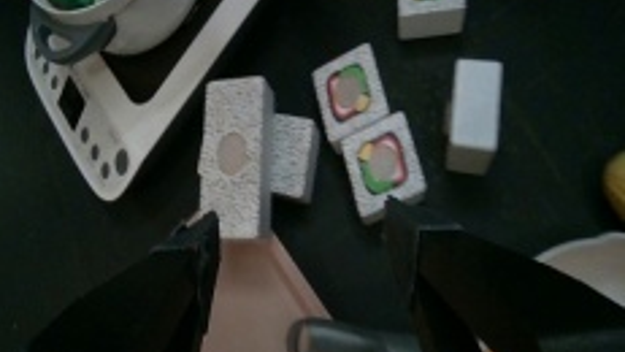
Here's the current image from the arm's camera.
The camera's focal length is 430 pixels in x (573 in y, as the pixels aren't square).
Q1. Switching this landscape shot to portrait by rotating it 90 degrees to the right, is the dark handle @ 366,350 below or above the rice @ 236,161?
A1. Below

Q2. Which side of the rice @ 236,161, right or left as the camera sees it, would you poke so that it slides closer to the plain white block @ 474,112?
A2. Left

Q3. If the plain white block @ 474,112 slid sideways at a constant speed, which way, left or right, would get it out of the photo later?
A3. Left

